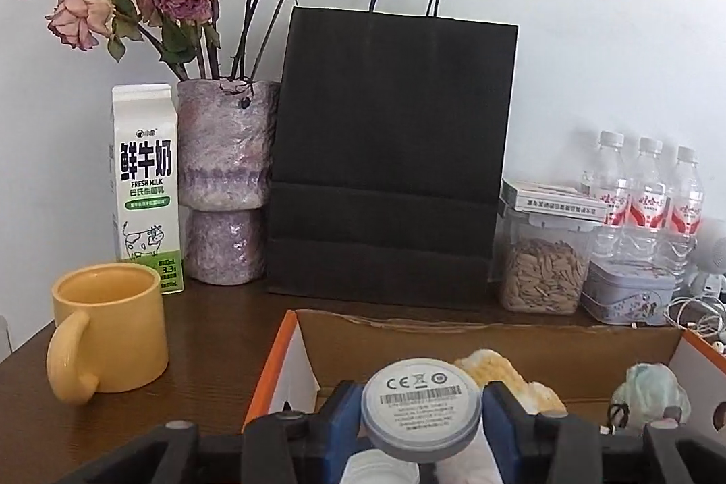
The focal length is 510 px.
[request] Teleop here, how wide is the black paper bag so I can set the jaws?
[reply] about 25.0 cm
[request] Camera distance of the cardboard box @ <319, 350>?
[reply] about 36.6 cm
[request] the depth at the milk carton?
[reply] about 45.6 cm
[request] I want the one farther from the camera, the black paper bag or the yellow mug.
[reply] the black paper bag
